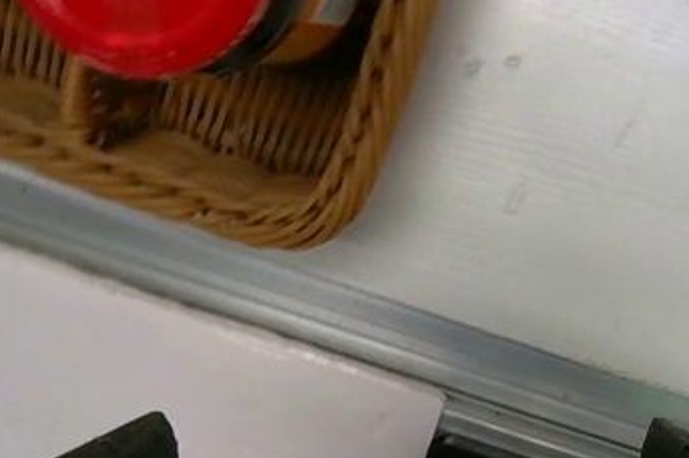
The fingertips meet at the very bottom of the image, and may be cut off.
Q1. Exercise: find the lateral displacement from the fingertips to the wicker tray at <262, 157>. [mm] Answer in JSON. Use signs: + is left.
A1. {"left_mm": 65}

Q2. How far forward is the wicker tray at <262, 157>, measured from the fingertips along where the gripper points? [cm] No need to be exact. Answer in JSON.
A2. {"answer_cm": 18}

